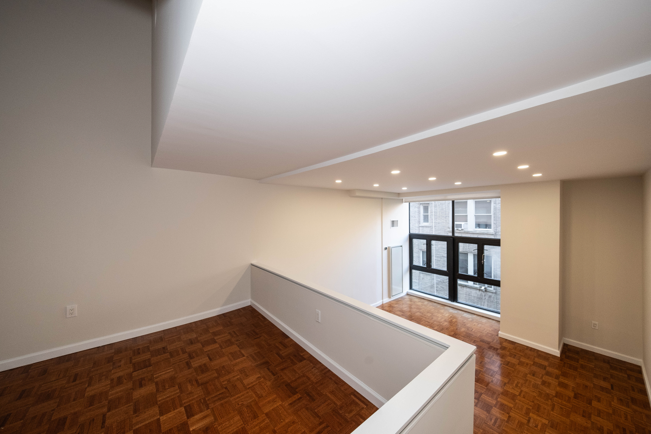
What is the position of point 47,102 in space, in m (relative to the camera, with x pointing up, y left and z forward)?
(1.21, 2.93, 2.48)

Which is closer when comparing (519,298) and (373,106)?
(373,106)

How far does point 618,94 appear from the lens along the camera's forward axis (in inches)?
39.0

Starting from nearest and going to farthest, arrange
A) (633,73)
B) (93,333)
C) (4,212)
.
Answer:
(633,73), (4,212), (93,333)

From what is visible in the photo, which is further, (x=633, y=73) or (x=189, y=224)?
(x=189, y=224)

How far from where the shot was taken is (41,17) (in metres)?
2.48

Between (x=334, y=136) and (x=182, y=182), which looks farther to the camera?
(x=182, y=182)

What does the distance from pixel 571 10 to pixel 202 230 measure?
376 cm

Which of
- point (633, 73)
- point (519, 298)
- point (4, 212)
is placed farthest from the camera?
point (519, 298)

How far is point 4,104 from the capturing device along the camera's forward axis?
228cm

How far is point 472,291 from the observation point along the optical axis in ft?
17.8

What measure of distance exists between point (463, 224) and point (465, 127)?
4.90 metres

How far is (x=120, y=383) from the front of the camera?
7.13 feet

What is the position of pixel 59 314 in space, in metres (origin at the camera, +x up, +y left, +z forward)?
(-1.06, 2.87, 2.54)

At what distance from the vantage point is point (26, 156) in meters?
2.37

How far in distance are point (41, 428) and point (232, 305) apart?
209cm

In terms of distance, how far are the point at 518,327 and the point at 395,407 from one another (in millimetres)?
3723

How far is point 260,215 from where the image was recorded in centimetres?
394

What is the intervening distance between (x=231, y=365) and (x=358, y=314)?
1468 millimetres

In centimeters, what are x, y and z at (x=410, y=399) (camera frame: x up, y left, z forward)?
(-90, -42, 117)

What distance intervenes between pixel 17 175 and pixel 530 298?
6.42m

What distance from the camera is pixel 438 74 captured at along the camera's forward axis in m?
0.94

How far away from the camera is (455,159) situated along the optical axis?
7.04 feet
